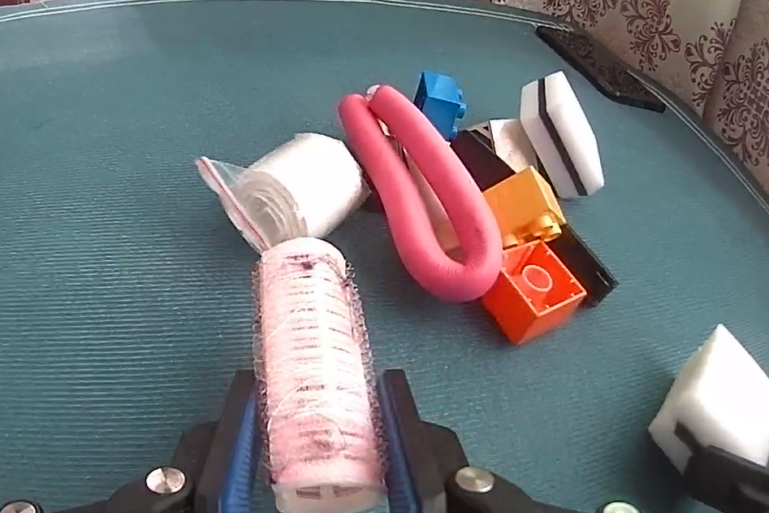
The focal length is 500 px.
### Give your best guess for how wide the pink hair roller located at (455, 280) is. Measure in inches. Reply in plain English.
To grasp the pink hair roller located at (455, 280), the gripper must open about 1.4 in.

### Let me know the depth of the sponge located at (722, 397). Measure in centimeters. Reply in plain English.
In camera coordinates, the sponge located at (722, 397) has a depth of 12.3 cm.

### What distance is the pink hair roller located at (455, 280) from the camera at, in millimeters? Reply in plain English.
The range from the camera to the pink hair roller located at (455, 280) is 165 mm.

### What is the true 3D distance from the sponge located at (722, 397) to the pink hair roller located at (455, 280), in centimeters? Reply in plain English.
The distance from the sponge located at (722, 397) to the pink hair roller located at (455, 280) is 10.7 cm.

